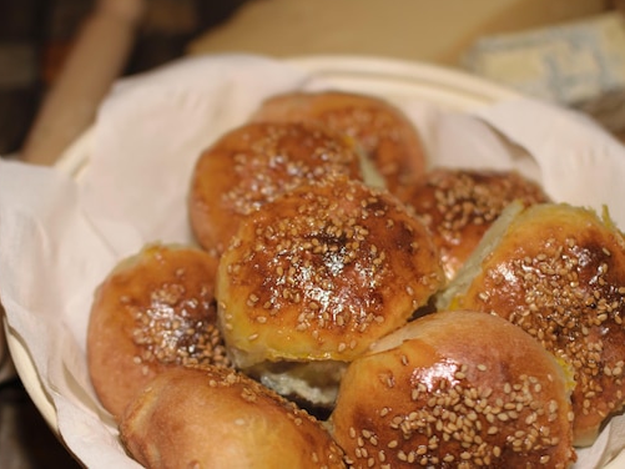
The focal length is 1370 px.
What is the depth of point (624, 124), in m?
0.68
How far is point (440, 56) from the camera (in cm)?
68.3
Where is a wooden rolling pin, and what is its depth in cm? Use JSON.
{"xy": [43, 147], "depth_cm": 61.0}
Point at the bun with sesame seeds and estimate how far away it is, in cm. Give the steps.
Location: (323, 277)
Endpoints: (223, 334), (421, 222)
Size in the image = √((421 − 223)² + (334 − 222)²) = 227 px
Actual size ≈ 7.9 cm
Distance from the camera = focal length × actual size / size in the image = 1370 × 7.9 / 227 = 47.7 cm
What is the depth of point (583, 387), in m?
0.47
